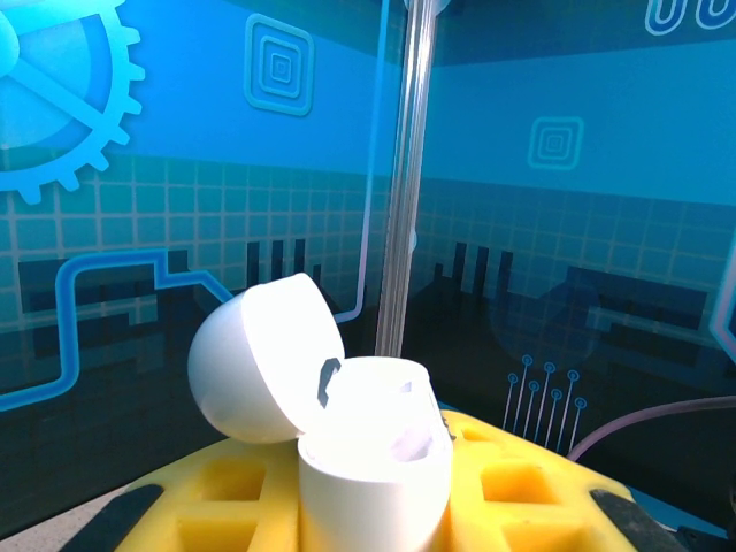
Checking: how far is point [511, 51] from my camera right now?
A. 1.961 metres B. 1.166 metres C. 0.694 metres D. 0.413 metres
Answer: C. 0.694 metres
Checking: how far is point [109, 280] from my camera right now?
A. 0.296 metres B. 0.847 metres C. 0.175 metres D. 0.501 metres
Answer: D. 0.501 metres
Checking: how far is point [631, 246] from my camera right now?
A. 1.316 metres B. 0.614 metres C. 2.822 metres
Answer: B. 0.614 metres
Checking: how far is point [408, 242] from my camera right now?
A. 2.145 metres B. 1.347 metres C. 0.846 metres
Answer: C. 0.846 metres
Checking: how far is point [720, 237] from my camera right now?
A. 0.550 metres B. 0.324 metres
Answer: A. 0.550 metres
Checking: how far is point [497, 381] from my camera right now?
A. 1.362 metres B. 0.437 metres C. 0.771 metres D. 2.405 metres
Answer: C. 0.771 metres
